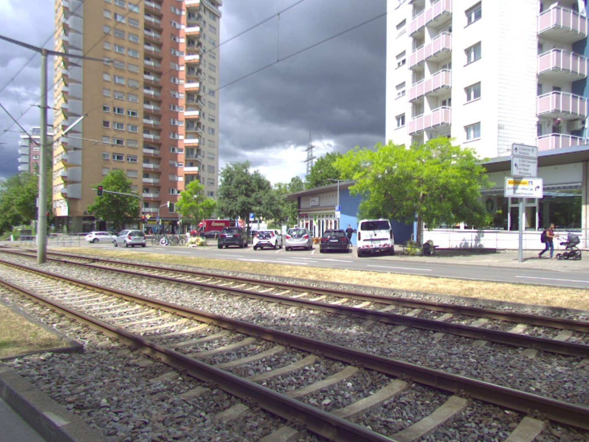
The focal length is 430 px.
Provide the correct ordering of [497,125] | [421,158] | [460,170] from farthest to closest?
[497,125] > [421,158] > [460,170]

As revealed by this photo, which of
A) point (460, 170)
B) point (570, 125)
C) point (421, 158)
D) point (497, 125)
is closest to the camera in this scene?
point (460, 170)

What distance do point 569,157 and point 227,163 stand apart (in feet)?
122

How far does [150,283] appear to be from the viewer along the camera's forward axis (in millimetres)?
12401

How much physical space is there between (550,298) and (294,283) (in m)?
5.90

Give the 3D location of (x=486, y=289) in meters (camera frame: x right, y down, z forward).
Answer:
(4.04, 1.40, 8.88)

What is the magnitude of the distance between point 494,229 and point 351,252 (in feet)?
28.1

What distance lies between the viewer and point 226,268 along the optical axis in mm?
15065

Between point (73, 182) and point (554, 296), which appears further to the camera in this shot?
point (73, 182)

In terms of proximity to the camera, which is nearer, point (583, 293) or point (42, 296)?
point (583, 293)

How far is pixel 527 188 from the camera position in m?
17.4

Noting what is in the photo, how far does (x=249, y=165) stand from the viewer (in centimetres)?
5101

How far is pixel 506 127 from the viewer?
28.0 meters

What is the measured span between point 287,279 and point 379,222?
11578 millimetres

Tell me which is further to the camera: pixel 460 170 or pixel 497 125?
pixel 497 125

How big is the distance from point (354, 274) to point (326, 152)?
6067cm

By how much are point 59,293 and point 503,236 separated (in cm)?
2213

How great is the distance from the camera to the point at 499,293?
846 cm

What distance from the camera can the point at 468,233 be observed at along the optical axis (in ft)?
87.1

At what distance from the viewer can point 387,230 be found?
22304 millimetres

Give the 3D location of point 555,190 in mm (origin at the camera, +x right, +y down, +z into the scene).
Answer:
(14220, -1636, 22750)

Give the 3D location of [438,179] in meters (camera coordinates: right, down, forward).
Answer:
(6.74, -1.90, 19.81)

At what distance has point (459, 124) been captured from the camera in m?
31.2
